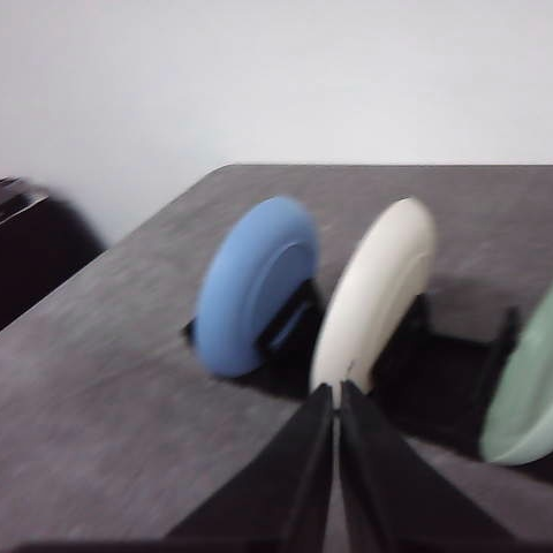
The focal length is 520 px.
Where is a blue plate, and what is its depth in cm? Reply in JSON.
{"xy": [267, 256], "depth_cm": 47.7}
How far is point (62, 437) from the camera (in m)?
0.604
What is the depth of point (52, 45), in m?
1.193
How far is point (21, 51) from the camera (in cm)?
127.5
